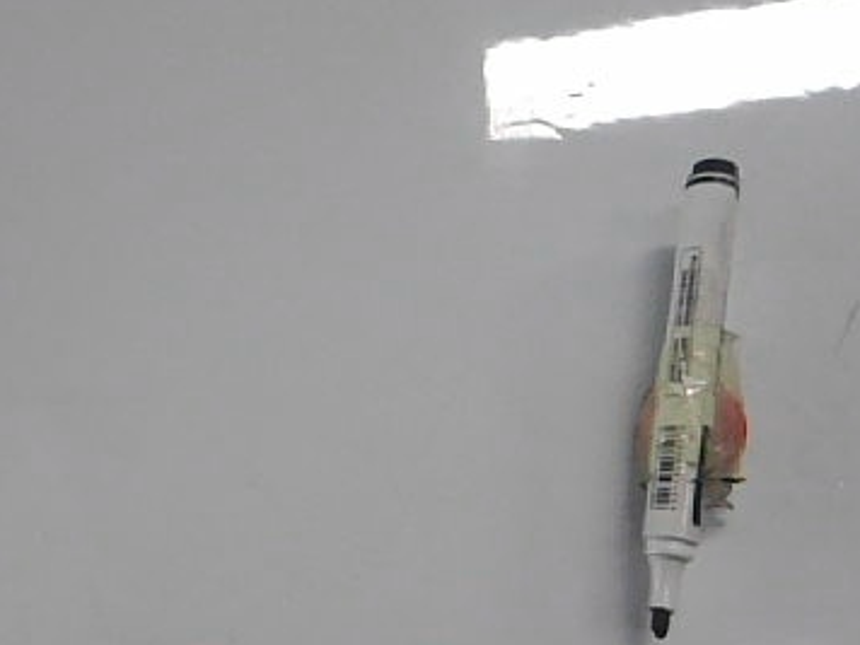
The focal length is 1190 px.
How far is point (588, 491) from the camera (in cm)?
34.5
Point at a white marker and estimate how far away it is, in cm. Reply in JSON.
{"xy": [696, 308], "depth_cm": 33.5}
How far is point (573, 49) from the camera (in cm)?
38.8
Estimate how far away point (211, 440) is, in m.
0.358
